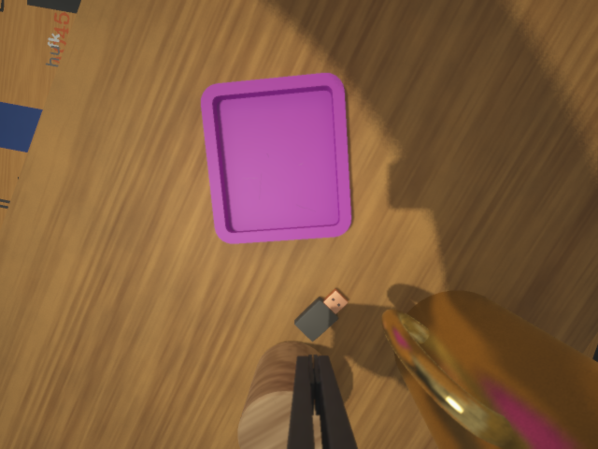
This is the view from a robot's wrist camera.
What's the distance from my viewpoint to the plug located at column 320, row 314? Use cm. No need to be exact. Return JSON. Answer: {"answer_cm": 18}
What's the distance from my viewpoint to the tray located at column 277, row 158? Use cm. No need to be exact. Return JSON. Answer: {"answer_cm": 17}
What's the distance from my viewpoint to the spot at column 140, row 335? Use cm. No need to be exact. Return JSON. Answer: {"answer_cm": 19}
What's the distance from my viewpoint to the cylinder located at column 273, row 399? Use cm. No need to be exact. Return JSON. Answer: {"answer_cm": 14}
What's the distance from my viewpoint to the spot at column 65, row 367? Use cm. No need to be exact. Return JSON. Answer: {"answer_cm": 20}
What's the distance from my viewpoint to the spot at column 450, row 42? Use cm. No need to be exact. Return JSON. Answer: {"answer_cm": 16}
